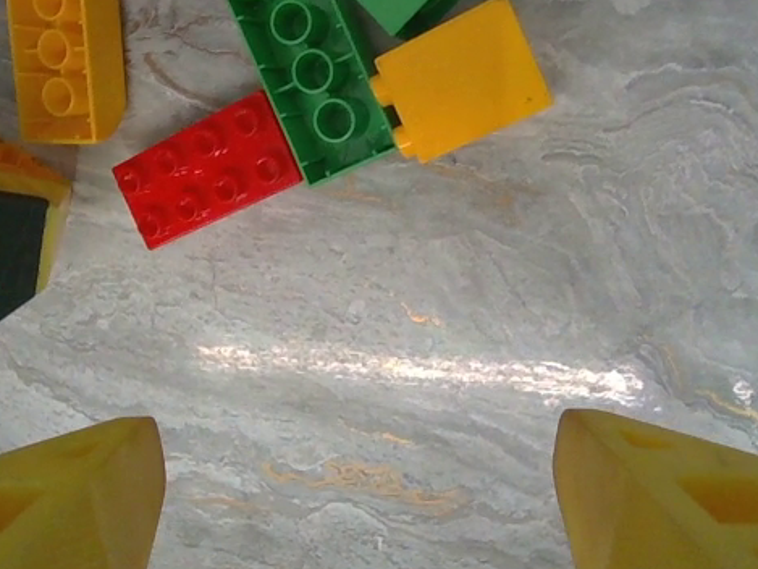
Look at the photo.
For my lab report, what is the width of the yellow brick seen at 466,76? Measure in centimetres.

3.8 cm

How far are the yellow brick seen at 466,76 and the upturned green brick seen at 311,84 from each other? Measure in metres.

0.051 m

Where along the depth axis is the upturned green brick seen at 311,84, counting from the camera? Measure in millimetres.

193 mm

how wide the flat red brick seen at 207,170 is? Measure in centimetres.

3.1 cm

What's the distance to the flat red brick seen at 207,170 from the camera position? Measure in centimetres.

20.7 cm

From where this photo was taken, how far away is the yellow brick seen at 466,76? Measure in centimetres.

16.6 cm

